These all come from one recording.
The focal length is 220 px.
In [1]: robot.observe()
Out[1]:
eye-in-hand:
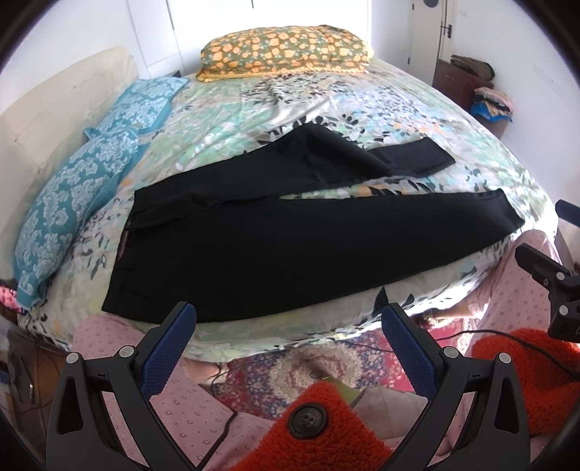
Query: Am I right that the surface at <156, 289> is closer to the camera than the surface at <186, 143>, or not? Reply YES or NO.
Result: YES
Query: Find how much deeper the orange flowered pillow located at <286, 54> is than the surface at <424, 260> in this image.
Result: ~53.2 cm
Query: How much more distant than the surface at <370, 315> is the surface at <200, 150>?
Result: ~28.2 cm
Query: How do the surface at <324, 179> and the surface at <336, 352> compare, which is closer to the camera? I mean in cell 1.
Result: the surface at <324, 179>
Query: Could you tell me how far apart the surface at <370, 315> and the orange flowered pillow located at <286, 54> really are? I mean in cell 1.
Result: ~120.1 cm
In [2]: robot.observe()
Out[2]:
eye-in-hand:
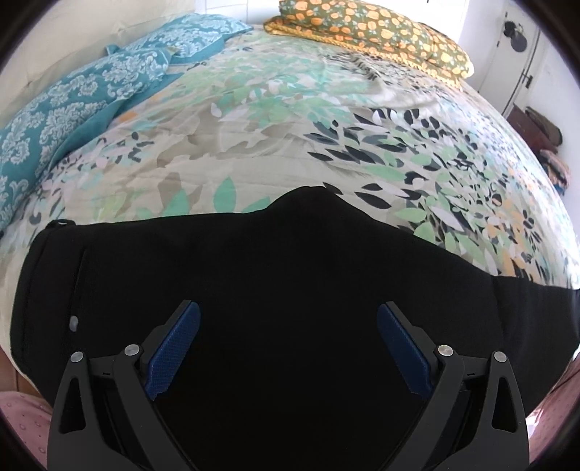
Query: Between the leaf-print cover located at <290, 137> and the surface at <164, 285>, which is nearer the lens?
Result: the surface at <164, 285>
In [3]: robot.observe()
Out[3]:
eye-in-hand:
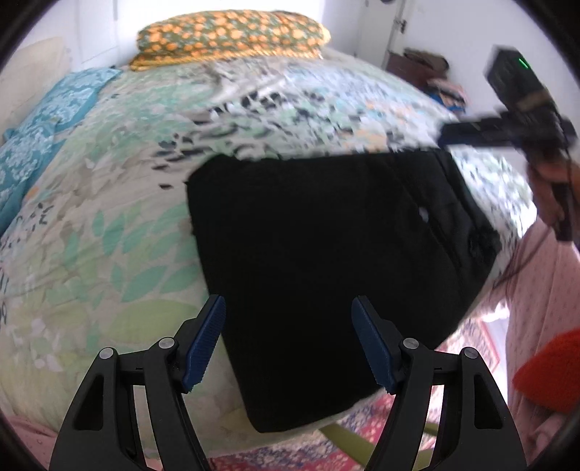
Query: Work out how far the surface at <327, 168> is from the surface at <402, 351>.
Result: ~19.0 cm
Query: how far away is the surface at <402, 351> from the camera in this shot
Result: ~6.7 cm
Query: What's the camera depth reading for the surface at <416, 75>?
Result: ~131.9 cm
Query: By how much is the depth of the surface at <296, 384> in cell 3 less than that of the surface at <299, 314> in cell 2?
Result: 2.3 cm
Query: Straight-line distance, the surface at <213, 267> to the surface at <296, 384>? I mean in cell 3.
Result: ~10.8 cm
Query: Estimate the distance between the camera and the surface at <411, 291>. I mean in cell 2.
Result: ~15.4 cm
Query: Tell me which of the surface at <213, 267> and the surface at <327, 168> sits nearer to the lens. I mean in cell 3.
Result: the surface at <213, 267>
